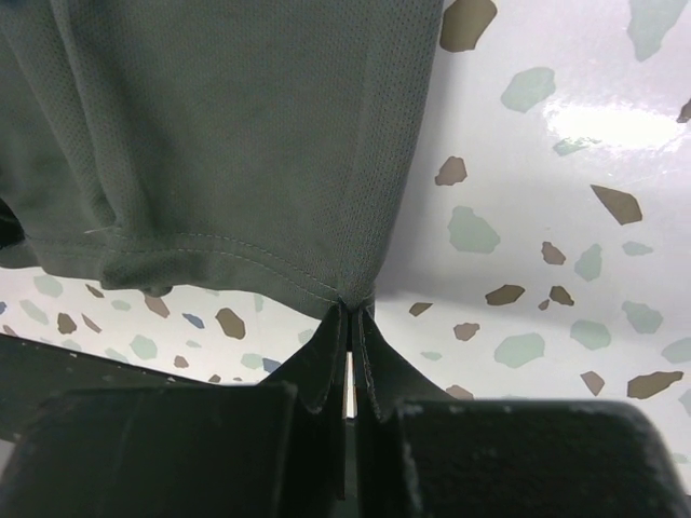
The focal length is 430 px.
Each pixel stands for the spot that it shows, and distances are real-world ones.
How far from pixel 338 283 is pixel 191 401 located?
0.127 meters

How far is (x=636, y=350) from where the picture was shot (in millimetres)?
154

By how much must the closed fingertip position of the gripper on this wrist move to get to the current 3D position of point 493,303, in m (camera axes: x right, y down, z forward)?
(0.054, -0.004, 0.009)

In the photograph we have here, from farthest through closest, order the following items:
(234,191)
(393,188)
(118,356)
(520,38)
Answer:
(118,356), (234,191), (393,188), (520,38)

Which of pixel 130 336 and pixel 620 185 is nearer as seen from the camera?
pixel 620 185

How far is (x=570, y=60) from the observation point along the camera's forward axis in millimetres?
110

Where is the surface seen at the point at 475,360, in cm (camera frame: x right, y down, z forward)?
(5.0, 4.0, 17.6)

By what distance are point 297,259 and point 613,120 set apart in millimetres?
113

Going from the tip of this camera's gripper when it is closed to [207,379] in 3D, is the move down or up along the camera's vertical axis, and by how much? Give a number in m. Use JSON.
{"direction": "down", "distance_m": 0.044}

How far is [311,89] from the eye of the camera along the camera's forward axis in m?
0.133

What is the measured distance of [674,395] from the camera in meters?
0.161

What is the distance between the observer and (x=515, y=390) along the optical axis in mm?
180

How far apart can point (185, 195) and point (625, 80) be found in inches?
5.86

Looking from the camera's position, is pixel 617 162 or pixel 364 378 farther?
pixel 617 162

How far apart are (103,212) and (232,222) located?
0.055 metres

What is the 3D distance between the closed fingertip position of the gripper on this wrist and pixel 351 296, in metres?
0.008

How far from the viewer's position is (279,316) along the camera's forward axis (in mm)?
191

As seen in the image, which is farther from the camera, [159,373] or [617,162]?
[159,373]

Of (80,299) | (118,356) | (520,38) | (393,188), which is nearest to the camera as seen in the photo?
(520,38)

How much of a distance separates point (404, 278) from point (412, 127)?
59 mm

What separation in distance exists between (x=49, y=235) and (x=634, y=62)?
0.760 feet

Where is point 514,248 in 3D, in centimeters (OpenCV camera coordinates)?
(5.4, -0.6, 14.4)

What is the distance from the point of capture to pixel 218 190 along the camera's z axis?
0.530 ft

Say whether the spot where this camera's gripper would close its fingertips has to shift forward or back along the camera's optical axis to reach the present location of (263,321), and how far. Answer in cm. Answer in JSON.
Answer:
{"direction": "forward", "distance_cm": 4.6}

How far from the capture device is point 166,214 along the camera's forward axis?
0.168 meters

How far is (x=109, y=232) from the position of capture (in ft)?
0.577

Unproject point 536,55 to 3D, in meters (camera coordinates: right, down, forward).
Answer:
(0.048, -0.056, 0.112)
